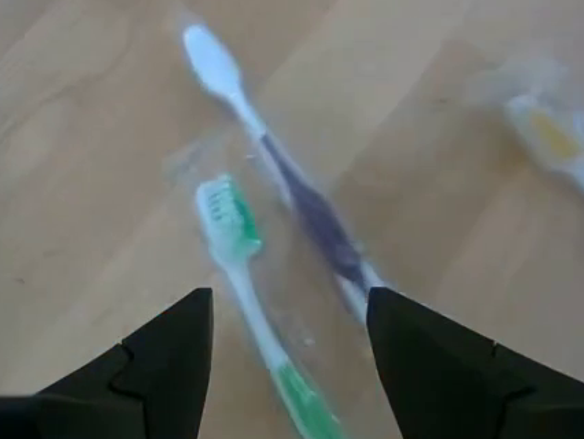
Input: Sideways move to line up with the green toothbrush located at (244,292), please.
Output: Left 0.011 meters.
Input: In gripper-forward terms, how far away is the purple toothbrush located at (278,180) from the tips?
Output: 0.049 meters.
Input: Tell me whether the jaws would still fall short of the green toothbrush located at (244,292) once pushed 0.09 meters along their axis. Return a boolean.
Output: False
